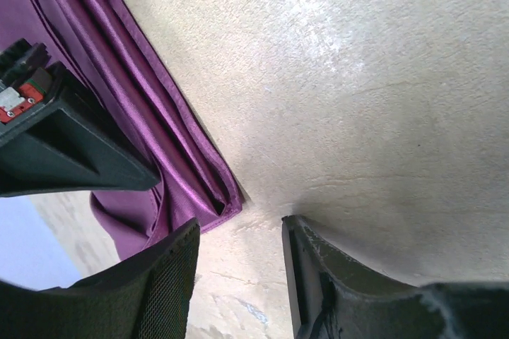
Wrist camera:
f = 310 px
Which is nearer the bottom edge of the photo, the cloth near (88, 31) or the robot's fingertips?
the robot's fingertips
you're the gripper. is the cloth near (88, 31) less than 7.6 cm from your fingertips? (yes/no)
no
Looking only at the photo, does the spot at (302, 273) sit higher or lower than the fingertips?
lower
